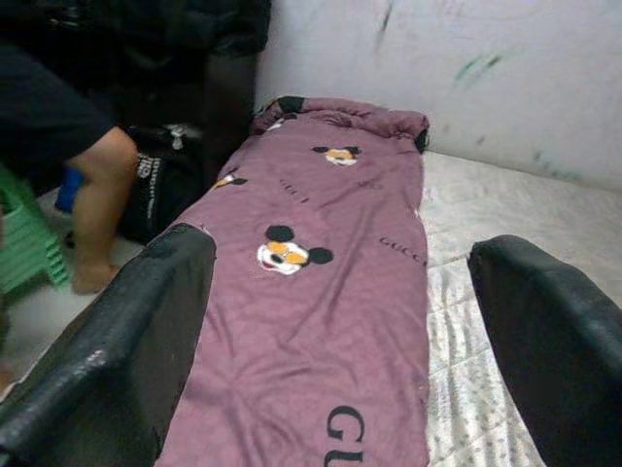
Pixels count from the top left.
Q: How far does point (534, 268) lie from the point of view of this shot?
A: 7.8cm
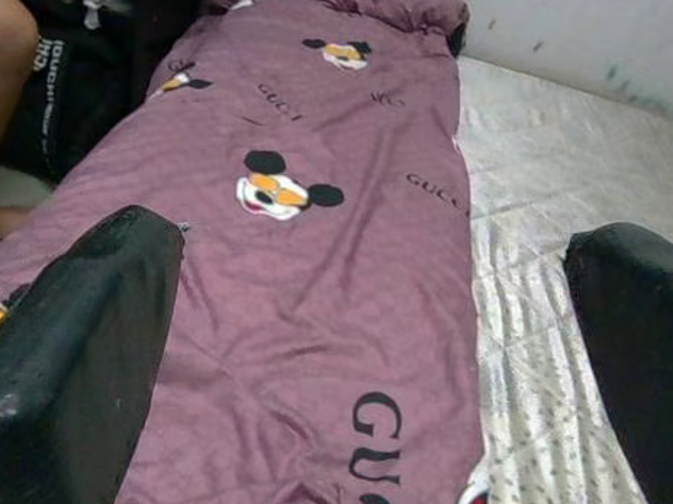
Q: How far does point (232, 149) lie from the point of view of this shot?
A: 79.3cm
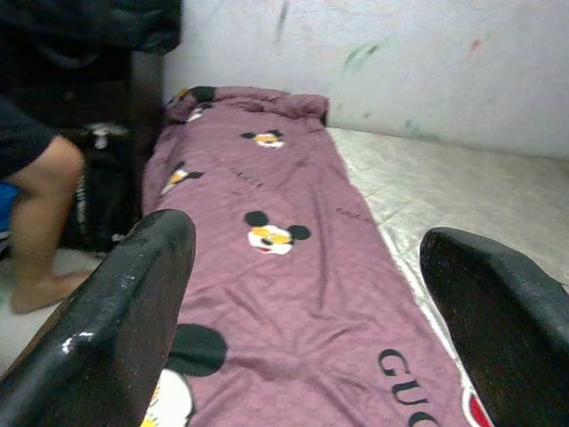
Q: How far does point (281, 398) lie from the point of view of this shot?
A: 45.9cm
